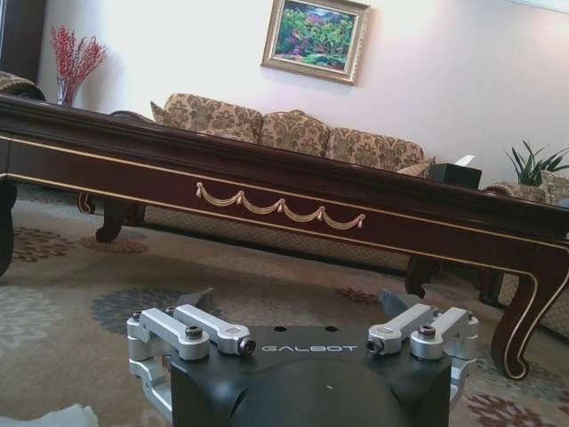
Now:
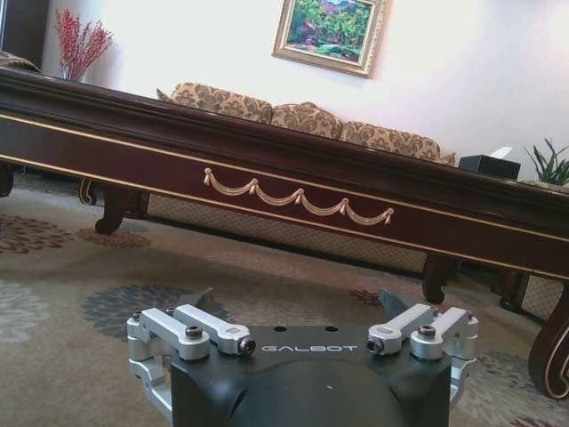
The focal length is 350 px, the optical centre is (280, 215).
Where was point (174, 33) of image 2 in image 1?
[166, 46]
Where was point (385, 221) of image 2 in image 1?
[358, 225]
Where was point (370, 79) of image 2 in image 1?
[355, 87]
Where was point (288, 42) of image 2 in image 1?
[276, 52]
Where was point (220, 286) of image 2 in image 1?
[214, 287]
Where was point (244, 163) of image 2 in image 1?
[232, 177]
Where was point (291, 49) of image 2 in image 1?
[279, 59]
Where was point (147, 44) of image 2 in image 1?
[140, 56]
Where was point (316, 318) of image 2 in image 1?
[302, 315]
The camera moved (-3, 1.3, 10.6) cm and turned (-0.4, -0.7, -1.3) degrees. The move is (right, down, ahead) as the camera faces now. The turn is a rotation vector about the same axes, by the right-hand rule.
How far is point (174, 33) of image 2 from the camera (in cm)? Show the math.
Match in image 1: (166, 46)
Lens distortion: small
Without the rotation = (166, 46) rotated by (0.4, 0.7, 1.3) degrees = (174, 41)
Disparity in y = 41 − 33 = 8 px, too small to triangulate
Depth ≈ 275.6 cm
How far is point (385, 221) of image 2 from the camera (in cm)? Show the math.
Match in image 1: (358, 225)
Lens distortion: small
Without the rotation = (358, 225) rotated by (0.4, 0.7, 1.3) degrees = (362, 224)
Disparity in x = 362 − 385 = -23 px
Pixels from centre = 362 − 280 = 82 px
Depth = (focal length × move right − pixels from centre × move ahead) / disparity = (350 × (-3) − 82 × 10.6) / (-23) = (-1050 − 869.2) / (-23) = -1919.2 / (-23) = 83.4 cm
